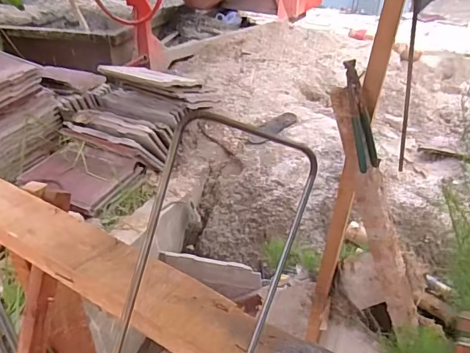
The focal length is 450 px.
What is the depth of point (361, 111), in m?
0.88
